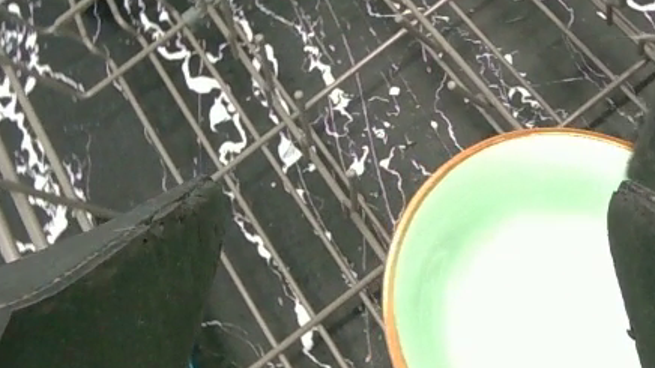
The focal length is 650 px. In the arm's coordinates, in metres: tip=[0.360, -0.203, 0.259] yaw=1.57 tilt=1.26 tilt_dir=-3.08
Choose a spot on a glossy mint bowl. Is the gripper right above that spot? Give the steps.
Glossy mint bowl: pixel (504, 311)
Where the gripper would land: (461, 258)
Offset right in the picture ≈ 0.014 m
Offset up in the picture ≈ -0.018 m
Picture right, in the arm's axes = (cos(yaw), sin(yaw)) = (cos(1.57), sin(1.57)) = (0.001, 1.000)
Picture up, in the arm's axes = (-sin(yaw), cos(yaw)) = (-1.000, 0.001)
Move = offset right × picture right + offset up × picture up = 0.014 × (0.001, 1.000) + (-0.018) × (-1.000, 0.001) = (0.018, 0.014) m
New position = tip + move = (0.360, -0.203) + (0.018, 0.014) = (0.378, -0.189) m
Distance to move = √(0.018² + 0.014²) = 0.023 m
Lined up (within 0.02 m)? 0.023 ≥ 0.02, so no
